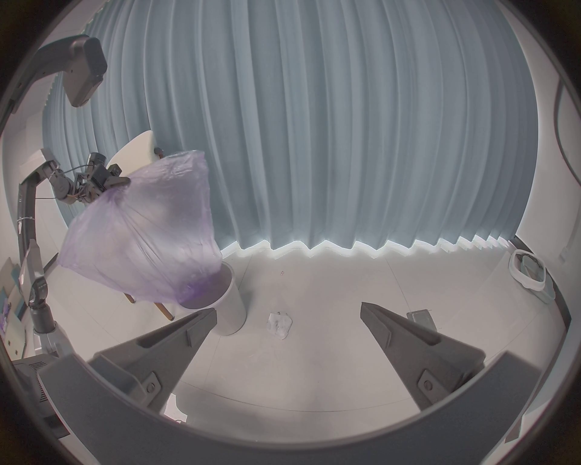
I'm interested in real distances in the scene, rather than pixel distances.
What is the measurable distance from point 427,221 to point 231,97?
1241 millimetres

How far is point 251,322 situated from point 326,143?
866mm

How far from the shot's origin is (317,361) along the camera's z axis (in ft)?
1.493

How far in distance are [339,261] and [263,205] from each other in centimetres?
54.0

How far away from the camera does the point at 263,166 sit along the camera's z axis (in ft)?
2.279

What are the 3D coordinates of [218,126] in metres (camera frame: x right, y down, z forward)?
(-0.334, -0.501, 0.609)

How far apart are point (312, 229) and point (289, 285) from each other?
34.0 cm

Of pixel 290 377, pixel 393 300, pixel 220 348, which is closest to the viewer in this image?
pixel 290 377

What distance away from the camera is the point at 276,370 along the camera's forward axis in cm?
43.7

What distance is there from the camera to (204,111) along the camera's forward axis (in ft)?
1.878

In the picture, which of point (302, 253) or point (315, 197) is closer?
point (315, 197)

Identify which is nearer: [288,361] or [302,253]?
[288,361]

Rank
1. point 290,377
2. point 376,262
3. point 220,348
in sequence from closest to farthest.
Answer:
point 290,377
point 220,348
point 376,262

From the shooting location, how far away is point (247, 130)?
633mm

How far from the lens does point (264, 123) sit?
23.50 inches

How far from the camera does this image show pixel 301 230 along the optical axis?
0.955m

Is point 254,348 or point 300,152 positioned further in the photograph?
point 300,152

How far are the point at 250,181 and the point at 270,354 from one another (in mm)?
820

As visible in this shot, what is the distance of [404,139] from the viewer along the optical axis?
55.7cm

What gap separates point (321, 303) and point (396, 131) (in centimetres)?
85.2

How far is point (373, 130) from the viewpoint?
1.871ft

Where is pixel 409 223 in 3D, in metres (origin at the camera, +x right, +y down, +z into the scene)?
(0.704, -0.060, 0.789)

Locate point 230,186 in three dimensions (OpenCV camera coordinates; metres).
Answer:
(-0.319, -0.254, 0.795)
